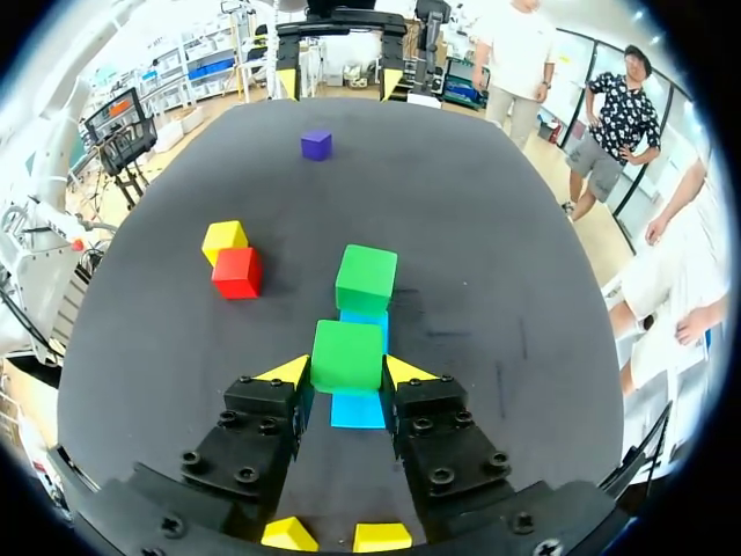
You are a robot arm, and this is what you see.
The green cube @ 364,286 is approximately 0.029 metres in width.
